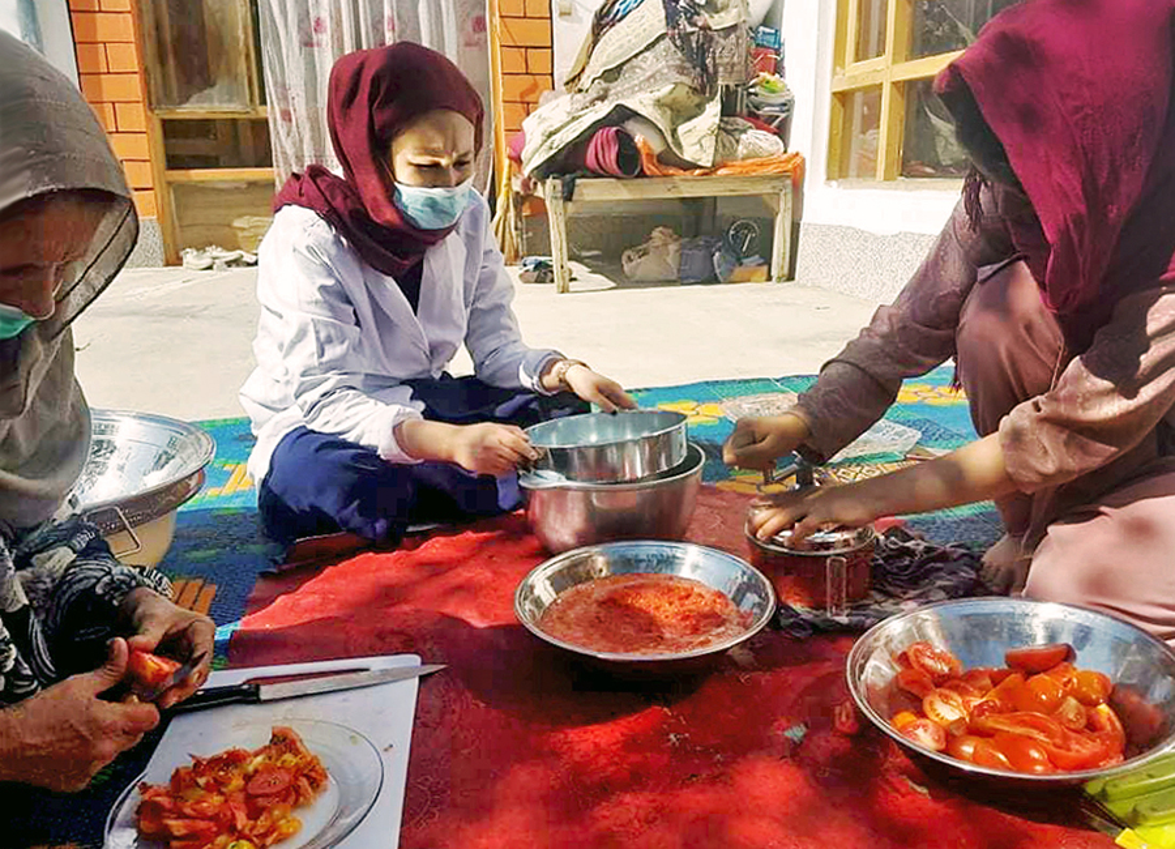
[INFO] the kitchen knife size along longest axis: 0.9 feet.
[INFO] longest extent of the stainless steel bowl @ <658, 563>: 1.0 feet.
